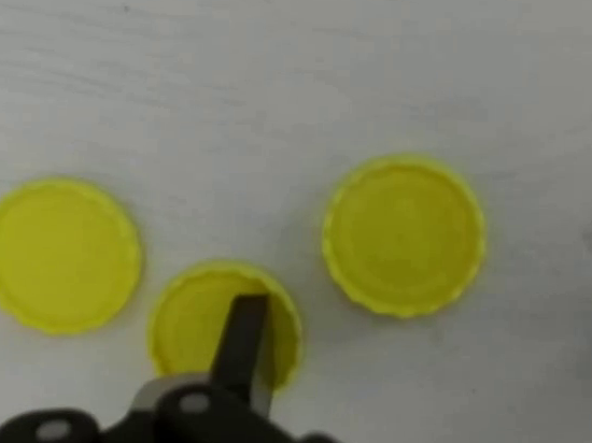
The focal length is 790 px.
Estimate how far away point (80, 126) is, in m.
0.156
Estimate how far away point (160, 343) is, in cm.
16.4
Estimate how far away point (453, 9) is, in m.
0.148
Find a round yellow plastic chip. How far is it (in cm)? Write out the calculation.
Pixel: (57, 246)
Edge pixels: (14, 191), (107, 319)
Size in pixels = √((107 - 14)² + (319 - 191)²) = 158 px
Actual size ≈ 3.1 cm
Distance = focal length · actual size / size in pixels = 790 · 3.1 / 158 = 15.5 cm
